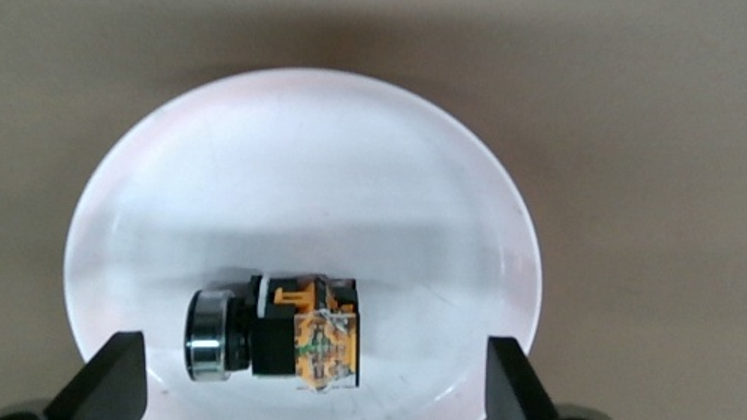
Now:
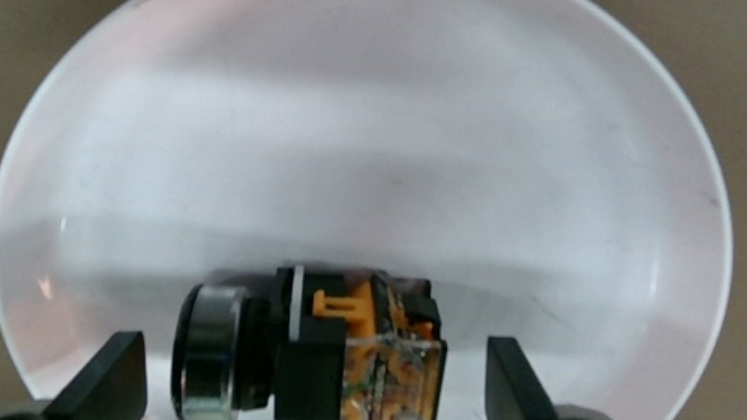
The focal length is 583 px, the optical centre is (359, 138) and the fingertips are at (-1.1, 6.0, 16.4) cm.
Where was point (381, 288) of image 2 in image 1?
[321, 285]
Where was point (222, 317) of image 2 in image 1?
[215, 309]
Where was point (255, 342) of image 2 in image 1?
[237, 323]
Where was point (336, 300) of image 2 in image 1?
[290, 294]
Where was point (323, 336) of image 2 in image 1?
[280, 315]
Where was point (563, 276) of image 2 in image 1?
[442, 270]
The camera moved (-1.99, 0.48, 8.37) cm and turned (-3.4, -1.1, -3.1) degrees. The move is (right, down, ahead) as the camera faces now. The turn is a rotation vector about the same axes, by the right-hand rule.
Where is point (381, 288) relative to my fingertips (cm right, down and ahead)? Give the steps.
Same point in image 1: (321, 285)
Lens distortion: small
With the camera's turn undone = (321, 285) rotated by (3.4, 1.1, 3.1) degrees = (326, 247)
Shift in x = 326 − 381 = -55 px
Pixels from centre = 326 − 359 = -33 px
Depth = (focal length × move right − pixels from centre × move ahead) ÷ shift = (583 × (-1.99) − (-33) × 8.37) ÷ (-55) = (-1160.17 − (-276.21)) ÷ (-55) = -883.96 ÷ (-55) = 16.1 cm
Right of the camera = (x − centre x) × depth ÷ focal length = (381 − 359) × 16.1 ÷ 583 = 0.6 cm
Down from the camera = (y − centre y) × depth ÷ focal length = (288 − 138) × 16.1 ÷ 583 = 4.1 cm
Offset = (right, down, depth) − fingertips = (0.6, 4.1, 16.1) − (-1.1, 6.0, 16.4) = (1.7, -1.9, -0.3) cm
Would the fingertips close on that exact spot? no
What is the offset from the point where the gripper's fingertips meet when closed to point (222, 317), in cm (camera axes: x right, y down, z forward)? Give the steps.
Same point in image 1: (215, 309)
Lens distortion: small
With the camera's turn undone = (215, 309) rotated by (3.4, 1.1, 3.1) degrees = (221, 264)
Shift in y = 264 − 317 = -53 px
Pixels from centre = 264 − 138 = 126 px
Depth = (focal length × move down − pixels from centre × move ahead) ÷ shift = (583 × 0.48 − 126 × 8.37) ÷ (-53) = (279.84 − 1054.62) ÷ (-53) = -774.78 ÷ (-53) = 14.6 cm
Right of the camera = (x − centre x) × depth ÷ focal length = (222 − 359) × 14.6 ÷ 583 = -3.4 cm
Down from the camera = (y − centre y) × depth ÷ focal length = (317 − 138) × 14.6 ÷ 583 = 4.5 cm
Offset = (right, down, depth) − fingertips = (-3.4, 4.5, 14.6) − (-1.1, 6.0, 16.4) = (-2.3, -1.5, -1.8) cm
Would the fingertips close on that exact spot? maybe
